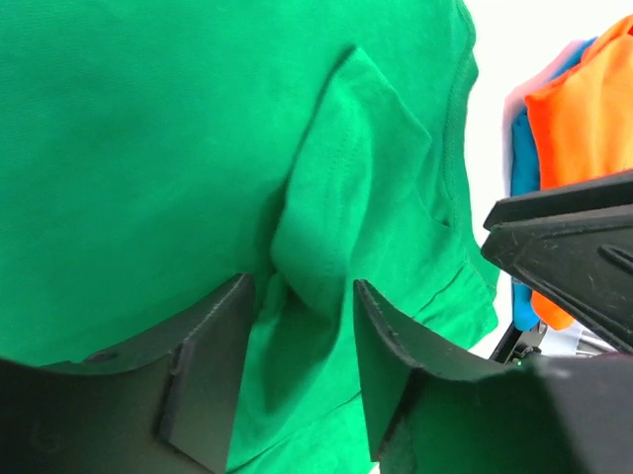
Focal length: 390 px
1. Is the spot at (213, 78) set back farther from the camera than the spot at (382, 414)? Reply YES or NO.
YES
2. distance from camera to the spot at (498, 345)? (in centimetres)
39
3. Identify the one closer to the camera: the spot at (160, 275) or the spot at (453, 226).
spot at (160, 275)
